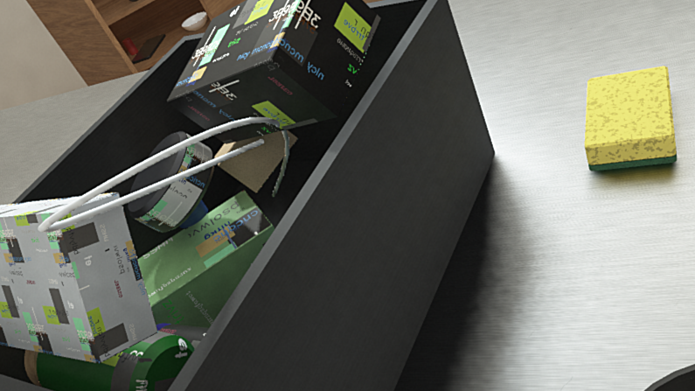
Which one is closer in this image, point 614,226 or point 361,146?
point 361,146

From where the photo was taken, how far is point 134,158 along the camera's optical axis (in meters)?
0.627

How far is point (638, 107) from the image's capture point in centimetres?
55.1

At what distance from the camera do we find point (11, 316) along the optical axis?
423 mm

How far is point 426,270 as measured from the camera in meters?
0.505

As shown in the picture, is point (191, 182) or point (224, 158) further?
point (191, 182)

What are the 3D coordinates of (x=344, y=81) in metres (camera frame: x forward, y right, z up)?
(0.475, -0.002, 0.082)

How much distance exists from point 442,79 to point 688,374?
11.11 inches

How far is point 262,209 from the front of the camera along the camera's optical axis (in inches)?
27.38

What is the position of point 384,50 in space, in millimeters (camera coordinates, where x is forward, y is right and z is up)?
(580, 32, 128)

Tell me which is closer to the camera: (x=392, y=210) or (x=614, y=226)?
(x=392, y=210)

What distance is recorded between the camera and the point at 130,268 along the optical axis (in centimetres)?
38.8

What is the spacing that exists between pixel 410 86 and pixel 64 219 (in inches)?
9.98

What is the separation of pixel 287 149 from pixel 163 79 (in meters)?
0.163

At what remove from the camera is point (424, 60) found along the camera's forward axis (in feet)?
1.632

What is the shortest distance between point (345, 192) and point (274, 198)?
302 mm

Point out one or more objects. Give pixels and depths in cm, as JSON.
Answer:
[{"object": "box", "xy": [48, 279], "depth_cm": 37.9}, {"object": "can", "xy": [177, 195], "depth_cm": 52.7}]

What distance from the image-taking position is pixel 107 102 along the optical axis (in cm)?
113.5
